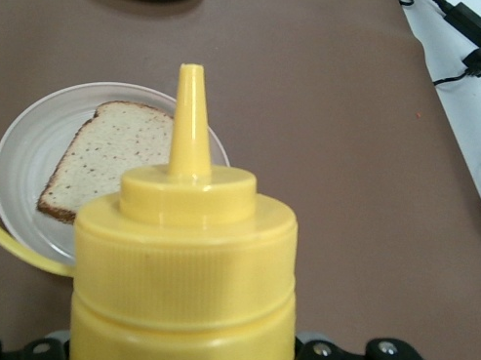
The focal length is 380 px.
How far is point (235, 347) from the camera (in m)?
0.085
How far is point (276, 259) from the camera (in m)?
0.091
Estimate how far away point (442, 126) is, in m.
0.559
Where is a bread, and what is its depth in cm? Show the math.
Pixel: (127, 136)
Opposite edges: (42, 191), (166, 113)
Size in pixels = sqrt((166 - 42)^2 + (191 - 113)^2) = 146 px
True size: about 13.7 cm
Distance from the camera = focal length * true size / size in pixels = 380 * 13.7 / 146 = 35.7 cm
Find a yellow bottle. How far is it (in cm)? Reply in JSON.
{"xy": [183, 298], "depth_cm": 8.3}
